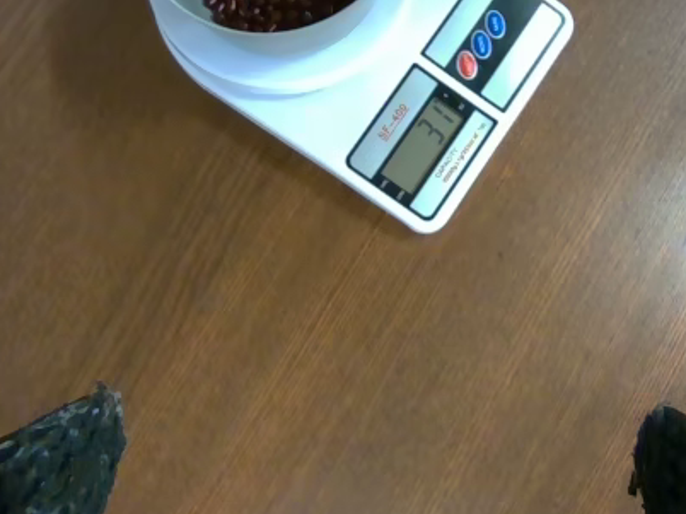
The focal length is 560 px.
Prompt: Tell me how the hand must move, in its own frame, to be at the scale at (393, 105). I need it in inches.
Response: 0.1 in to the right, 0.2 in up and 8.9 in forward in the hand's frame.

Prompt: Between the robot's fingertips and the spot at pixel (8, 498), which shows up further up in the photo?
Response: The robot's fingertips are further up in the photo.

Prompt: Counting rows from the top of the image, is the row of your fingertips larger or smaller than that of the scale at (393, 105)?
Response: The row number is larger for the fingertips.

